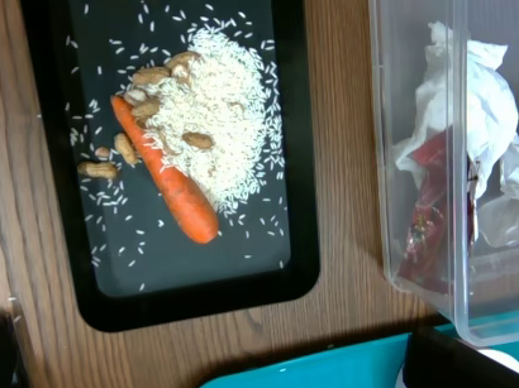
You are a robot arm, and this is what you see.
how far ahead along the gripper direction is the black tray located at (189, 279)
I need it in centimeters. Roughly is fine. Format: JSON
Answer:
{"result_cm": 21}
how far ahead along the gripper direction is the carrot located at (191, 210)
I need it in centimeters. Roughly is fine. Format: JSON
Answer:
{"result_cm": 20}
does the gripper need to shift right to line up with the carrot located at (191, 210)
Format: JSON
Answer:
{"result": false}
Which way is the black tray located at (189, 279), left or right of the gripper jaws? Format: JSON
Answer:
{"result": "left"}
